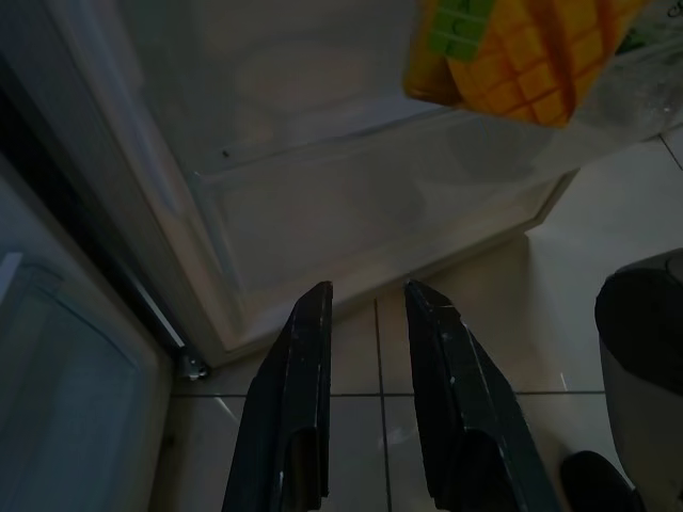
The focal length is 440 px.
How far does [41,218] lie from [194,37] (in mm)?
151

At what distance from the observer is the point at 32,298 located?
0.953ft

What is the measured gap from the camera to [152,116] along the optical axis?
0.709 ft

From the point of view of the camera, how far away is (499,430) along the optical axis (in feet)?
0.215

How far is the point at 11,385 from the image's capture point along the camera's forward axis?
27.3 centimetres

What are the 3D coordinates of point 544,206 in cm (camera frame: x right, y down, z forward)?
(33.3, -8.0, 71.8)

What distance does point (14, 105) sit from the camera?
0.215 m

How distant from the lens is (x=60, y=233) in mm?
286

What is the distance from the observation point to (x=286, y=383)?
7.3 cm

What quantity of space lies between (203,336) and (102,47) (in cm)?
32.9

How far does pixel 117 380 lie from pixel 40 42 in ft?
1.071

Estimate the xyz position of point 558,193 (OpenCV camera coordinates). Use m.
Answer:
(0.339, -0.096, 0.682)

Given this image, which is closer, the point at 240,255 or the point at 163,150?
the point at 163,150

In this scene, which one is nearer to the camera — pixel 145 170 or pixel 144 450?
pixel 145 170

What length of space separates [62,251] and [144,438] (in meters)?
0.249

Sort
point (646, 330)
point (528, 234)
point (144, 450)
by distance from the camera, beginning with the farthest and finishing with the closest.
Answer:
1. point (528, 234)
2. point (144, 450)
3. point (646, 330)

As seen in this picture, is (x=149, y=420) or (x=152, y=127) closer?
(x=152, y=127)

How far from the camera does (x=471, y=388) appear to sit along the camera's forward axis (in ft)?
0.233

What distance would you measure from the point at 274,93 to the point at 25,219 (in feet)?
0.562

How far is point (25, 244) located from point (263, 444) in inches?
11.24

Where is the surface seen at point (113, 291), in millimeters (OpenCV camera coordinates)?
(-195, 32, 359)

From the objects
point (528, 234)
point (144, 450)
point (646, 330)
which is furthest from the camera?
point (528, 234)

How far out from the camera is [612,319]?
32.5 centimetres
